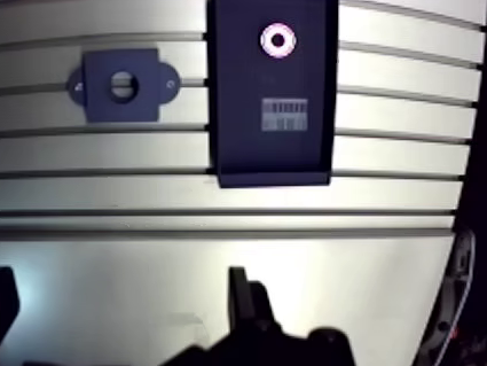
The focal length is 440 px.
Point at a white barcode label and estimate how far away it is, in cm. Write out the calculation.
Pixel: (284, 111)
Edges: (284, 99), (284, 130)
Size in pixels = 130 − 99 = 31 px
Physical size ≈ 3.4 cm
Distance = focal length × physical size ÷ size in pixels = 440 × 3.4 ÷ 31 = 48.3 cm
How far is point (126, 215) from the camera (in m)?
0.516
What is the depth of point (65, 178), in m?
0.489
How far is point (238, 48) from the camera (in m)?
0.428
